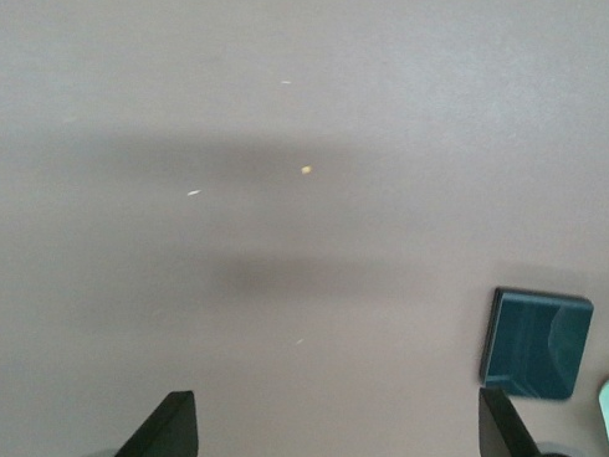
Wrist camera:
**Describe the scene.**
A plain grey surface fills most of the view, with a few tiny pale specks on it. A glossy, dark teal, roughly square object lies at the lower right, and a mint-coloured item is cut off by the right edge. Two dark gripper tips show along the bottom.

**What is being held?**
Nothing

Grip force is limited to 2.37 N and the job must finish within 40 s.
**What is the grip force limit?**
2.37 N

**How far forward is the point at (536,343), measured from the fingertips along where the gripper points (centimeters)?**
Still 19.4 centimetres.

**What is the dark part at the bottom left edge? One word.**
Finger

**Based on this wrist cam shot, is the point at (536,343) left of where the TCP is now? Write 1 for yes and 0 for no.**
0

